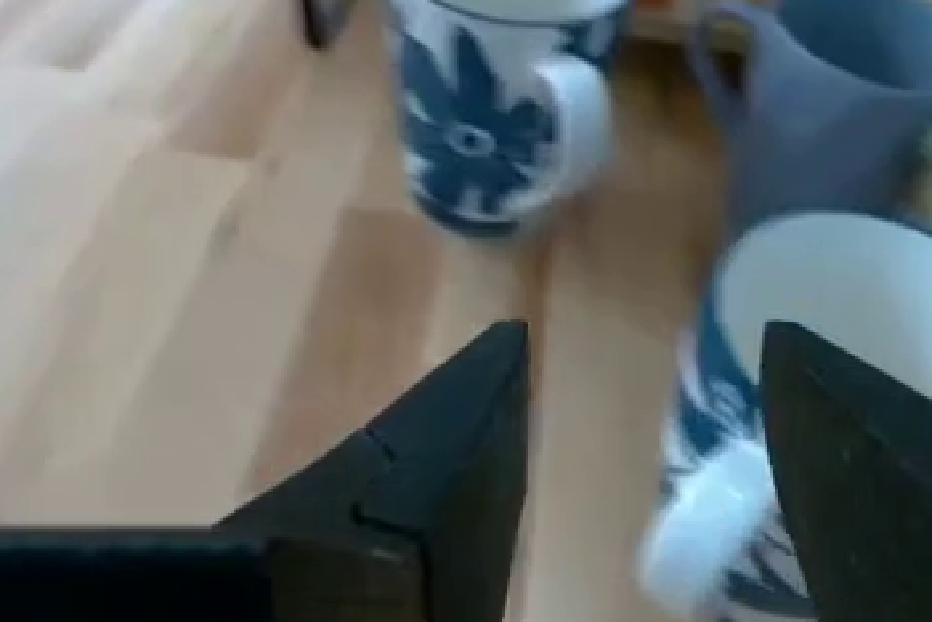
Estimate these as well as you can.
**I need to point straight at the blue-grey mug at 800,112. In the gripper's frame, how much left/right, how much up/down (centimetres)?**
right: 7.3 centimetres, down: 2.0 centimetres

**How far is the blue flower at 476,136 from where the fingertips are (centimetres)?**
around 20.6 centimetres

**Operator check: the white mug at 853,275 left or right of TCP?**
right

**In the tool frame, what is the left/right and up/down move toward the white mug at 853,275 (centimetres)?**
right: 6.1 centimetres, down: 3.6 centimetres

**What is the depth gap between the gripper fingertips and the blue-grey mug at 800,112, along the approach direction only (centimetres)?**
around 22.2 centimetres

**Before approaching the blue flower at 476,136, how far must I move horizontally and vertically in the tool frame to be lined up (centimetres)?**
left: 4.7 centimetres, down: 2.4 centimetres

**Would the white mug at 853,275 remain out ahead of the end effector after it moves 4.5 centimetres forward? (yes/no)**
yes

